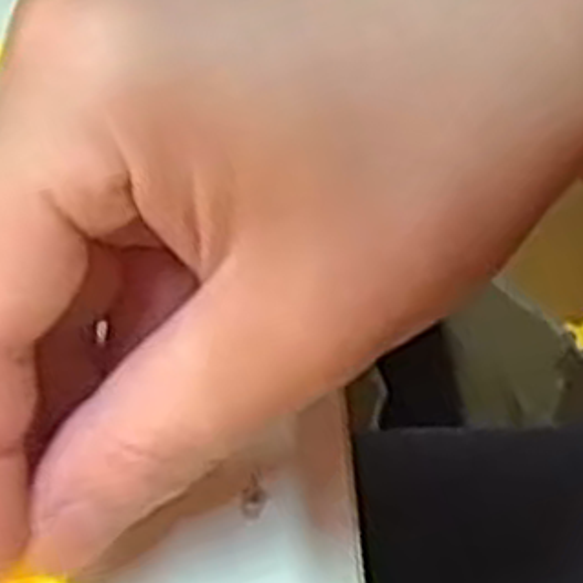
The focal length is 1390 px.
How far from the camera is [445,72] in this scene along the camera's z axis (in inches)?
7.58

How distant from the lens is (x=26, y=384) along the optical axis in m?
0.203

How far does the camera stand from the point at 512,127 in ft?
0.648

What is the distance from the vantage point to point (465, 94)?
194 millimetres

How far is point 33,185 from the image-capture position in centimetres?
18.5

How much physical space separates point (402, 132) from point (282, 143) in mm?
17

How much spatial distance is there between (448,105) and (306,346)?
0.040m

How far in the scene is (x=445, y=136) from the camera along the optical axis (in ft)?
0.635

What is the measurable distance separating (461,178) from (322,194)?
0.021 m

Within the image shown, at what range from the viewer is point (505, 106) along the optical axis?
196mm

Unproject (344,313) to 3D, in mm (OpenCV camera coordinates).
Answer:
(8, 3, 198)

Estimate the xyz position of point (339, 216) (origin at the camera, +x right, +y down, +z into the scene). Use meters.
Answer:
(0.007, -0.011, 0.193)

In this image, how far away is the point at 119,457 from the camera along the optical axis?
209 millimetres

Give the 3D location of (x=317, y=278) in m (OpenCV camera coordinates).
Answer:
(0.004, -0.002, 0.196)

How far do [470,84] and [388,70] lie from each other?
0.012m

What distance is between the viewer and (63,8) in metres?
0.188

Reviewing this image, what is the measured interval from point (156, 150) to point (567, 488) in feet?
0.652
